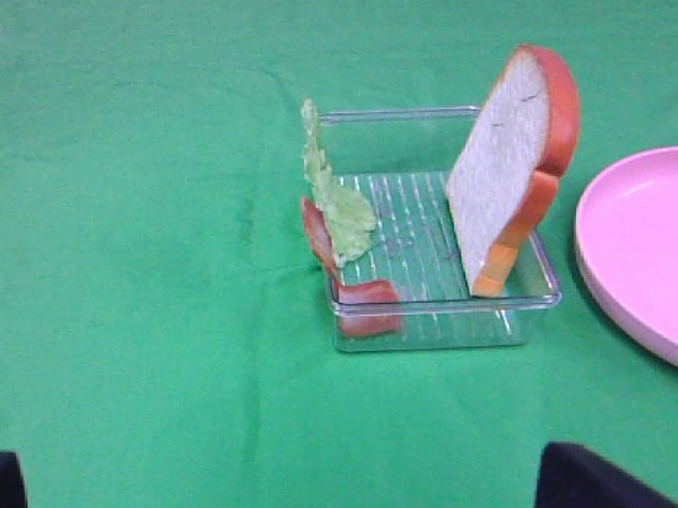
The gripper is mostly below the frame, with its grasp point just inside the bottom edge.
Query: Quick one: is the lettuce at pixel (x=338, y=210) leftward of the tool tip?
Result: No.
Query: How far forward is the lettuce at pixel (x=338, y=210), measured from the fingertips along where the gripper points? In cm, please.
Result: 39.9
